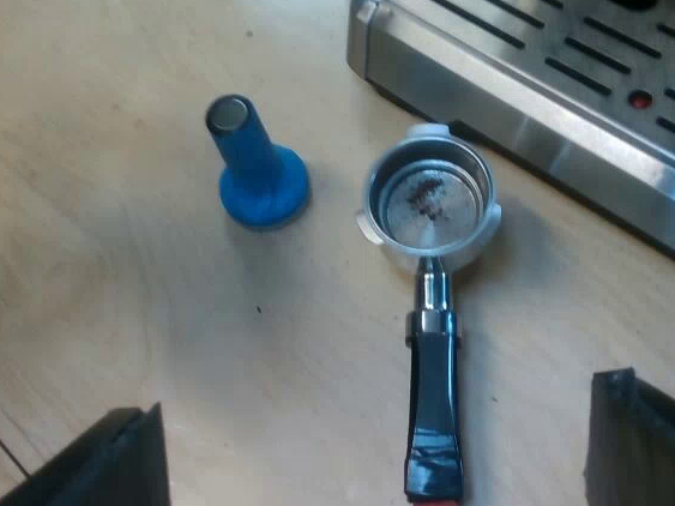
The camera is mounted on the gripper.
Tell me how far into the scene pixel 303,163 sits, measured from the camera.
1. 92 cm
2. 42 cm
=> 2
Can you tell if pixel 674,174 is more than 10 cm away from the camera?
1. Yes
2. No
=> 1
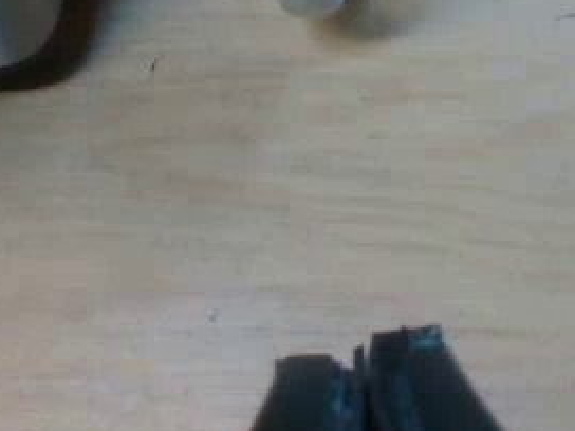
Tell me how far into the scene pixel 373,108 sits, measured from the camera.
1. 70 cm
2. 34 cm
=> 2
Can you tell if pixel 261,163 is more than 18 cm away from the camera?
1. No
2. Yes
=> 2
